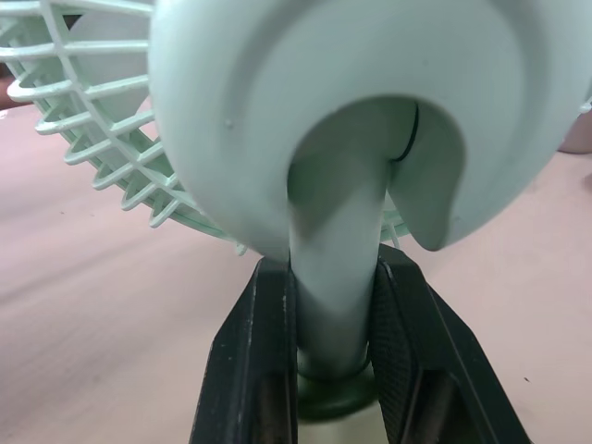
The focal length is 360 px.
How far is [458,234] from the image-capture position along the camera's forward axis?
6.1 centimetres

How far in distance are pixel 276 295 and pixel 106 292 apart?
22.1 centimetres

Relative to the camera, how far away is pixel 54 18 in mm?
64

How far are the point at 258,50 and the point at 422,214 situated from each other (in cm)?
3.8

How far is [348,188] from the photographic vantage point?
0.198ft

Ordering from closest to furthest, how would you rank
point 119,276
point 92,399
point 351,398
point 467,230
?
point 467,230
point 351,398
point 92,399
point 119,276

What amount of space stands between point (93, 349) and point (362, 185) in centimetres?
21.5

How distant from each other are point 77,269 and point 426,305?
0.890ft

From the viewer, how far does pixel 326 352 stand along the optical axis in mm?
79

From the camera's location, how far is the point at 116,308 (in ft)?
0.772

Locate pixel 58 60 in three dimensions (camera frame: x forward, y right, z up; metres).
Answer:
(0.069, -0.045, 0.031)

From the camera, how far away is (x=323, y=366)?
0.081m

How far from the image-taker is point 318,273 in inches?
2.71

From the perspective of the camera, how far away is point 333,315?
74 millimetres

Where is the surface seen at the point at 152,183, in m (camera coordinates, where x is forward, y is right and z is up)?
(0.080, -0.031, 0.009)

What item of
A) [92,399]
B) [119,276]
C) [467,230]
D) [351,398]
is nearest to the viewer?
[467,230]

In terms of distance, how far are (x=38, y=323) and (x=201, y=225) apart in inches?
8.18

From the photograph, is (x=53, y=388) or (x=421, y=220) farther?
(x=53, y=388)

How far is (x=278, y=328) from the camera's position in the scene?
61 millimetres

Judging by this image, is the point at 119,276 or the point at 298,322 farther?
the point at 119,276

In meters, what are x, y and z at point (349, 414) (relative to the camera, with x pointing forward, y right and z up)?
(0.080, 0.012, -0.042)

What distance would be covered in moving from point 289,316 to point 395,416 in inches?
1.09
